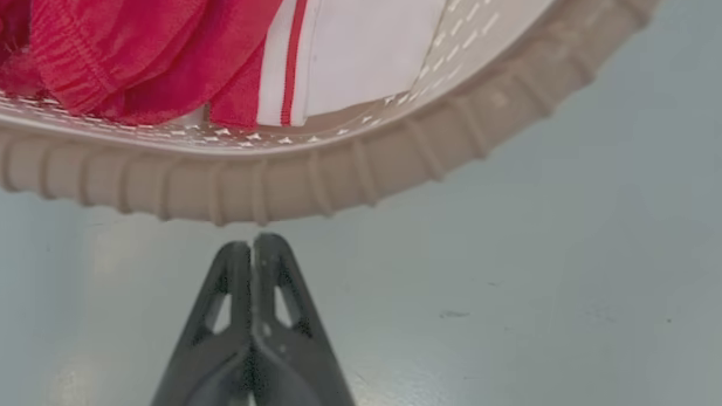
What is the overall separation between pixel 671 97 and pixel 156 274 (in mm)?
210

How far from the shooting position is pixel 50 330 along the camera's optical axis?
0.713 feet

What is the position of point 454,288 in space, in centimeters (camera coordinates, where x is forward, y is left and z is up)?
(23.7, -3.5, -3.3)

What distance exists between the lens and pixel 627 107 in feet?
0.789

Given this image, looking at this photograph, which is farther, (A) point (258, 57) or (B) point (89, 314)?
(B) point (89, 314)

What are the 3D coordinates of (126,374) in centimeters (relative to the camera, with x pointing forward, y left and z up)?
(21.8, 9.3, -6.9)

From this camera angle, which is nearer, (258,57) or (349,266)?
(258,57)

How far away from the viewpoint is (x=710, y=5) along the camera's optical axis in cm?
24.5

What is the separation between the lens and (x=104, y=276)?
0.223 m

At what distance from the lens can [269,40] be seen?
162 millimetres

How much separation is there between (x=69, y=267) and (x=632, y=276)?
8.67 inches

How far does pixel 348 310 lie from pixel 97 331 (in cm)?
10.2

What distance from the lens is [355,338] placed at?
0.773 ft

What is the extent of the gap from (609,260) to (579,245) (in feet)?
0.039

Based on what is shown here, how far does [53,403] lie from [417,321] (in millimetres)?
151

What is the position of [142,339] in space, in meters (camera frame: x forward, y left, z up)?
(0.219, 0.087, -0.055)

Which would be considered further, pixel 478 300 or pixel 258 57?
pixel 478 300

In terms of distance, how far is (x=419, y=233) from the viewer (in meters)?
0.237

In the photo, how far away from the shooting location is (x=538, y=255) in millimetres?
238

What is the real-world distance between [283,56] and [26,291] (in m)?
0.151

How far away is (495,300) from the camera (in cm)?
23.7
